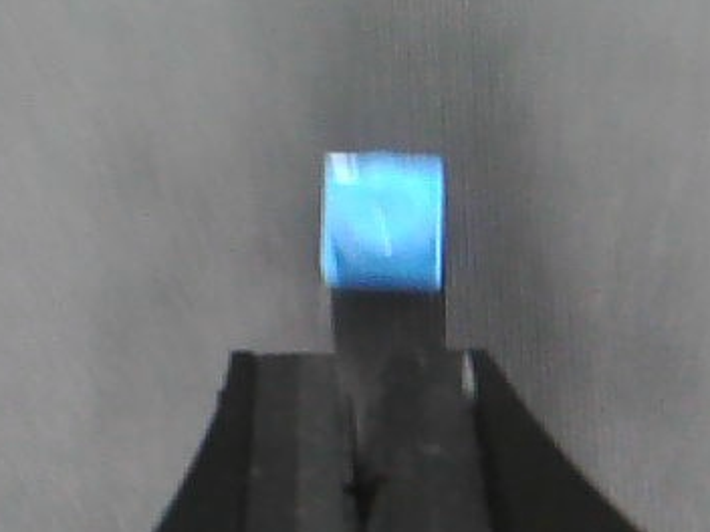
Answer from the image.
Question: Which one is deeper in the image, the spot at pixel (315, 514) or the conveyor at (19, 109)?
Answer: The conveyor at (19, 109)

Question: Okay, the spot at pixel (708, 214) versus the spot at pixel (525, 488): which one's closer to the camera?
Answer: The spot at pixel (525, 488)

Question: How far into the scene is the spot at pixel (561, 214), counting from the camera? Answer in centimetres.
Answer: Approximately 29.4 centimeters

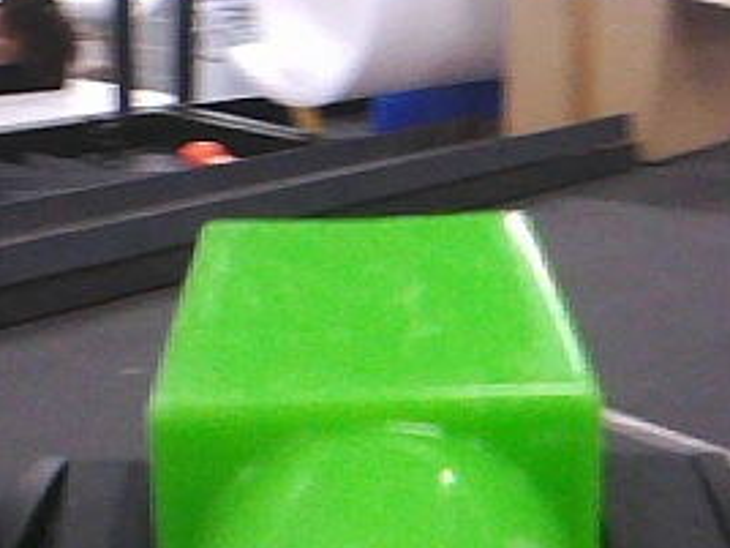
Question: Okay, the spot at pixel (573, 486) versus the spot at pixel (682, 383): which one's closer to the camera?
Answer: The spot at pixel (573, 486)

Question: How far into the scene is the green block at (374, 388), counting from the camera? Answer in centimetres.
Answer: Approximately 10.0 centimeters

